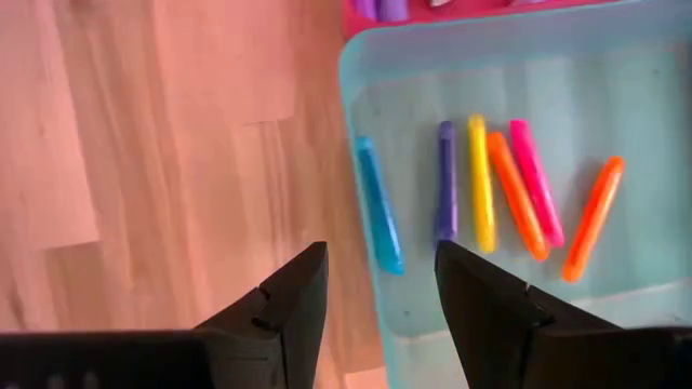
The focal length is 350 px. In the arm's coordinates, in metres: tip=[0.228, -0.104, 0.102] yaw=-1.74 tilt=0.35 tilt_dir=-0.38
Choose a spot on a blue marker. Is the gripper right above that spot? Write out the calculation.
Blue marker: pixel (385, 238)
Spot straight below the gripper: (356, 220)
Gap right in the picture ≈ 0.017 m
Gap up in the picture ≈ -0.011 m
Picture right, in the arm's axes = (cos(yaw), sin(yaw)) = (cos(-1.74), sin(-1.74)) = (-0.168, -0.986)
Picture up, in the arm's axes = (-sin(yaw), cos(yaw)) = (0.986, -0.168)
Move = gap right × picture right + gap up × picture up = 0.017 × (-0.168, -0.986) + (-0.011) × (0.986, -0.168) = (-0.014, -0.015) m
Target = tip + move = (0.228, -0.104) + (-0.014, -0.015) = (0.214, -0.119) m
Distance to move = √((-0.014)² + (-0.015)²) = 0.021 m
Lined up (within 0.02 m)? 0.021 ≥ 0.02, so no
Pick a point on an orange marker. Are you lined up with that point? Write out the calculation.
Orange marker: pixel (601, 199)
Spot straight below the gripper: (356, 220)
Gap right in the picture ≈ 0.159 m
Gap up in the picture ≈ 0.013 m
Picture right, in the arm's axes = (cos(yaw), sin(yaw)) = (cos(-1.74), sin(-1.74)) = (-0.168, -0.986)
Picture up, in the arm's axes = (-sin(yaw), cos(yaw)) = (0.986, -0.168)
Move = gap right × picture right + gap up × picture up = 0.159 × (-0.168, -0.986) + 0.013 × (0.986, -0.168) = (-0.014, -0.159) m
Target = tip + move = (0.228, -0.104) + (-0.014, -0.159) = (0.214, -0.263) m
Distance to move = √((-0.014)² + (-0.159)²) = 0.160 m
Lined up (within 0.02 m)? 0.160 ≥ 0.02, so no
